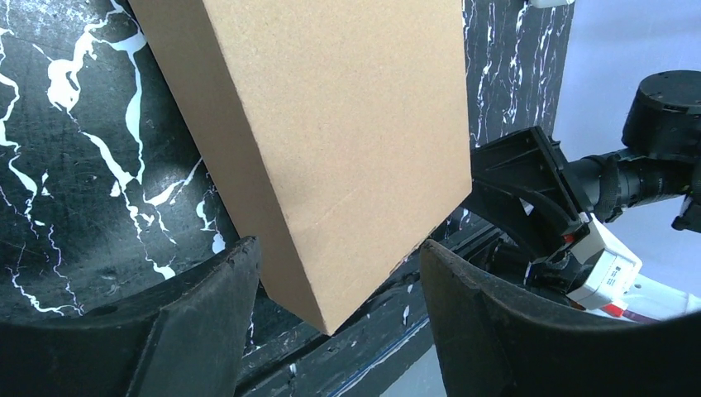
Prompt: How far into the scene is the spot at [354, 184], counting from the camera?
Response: 19.9 cm

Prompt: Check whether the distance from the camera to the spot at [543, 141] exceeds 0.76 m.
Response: nope

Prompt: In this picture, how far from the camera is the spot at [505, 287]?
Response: 9.3 cm

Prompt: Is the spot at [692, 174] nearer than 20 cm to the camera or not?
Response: nope

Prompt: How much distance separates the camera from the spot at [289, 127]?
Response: 16.0 cm

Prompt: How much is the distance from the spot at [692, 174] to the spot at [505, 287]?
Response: 33.9 cm

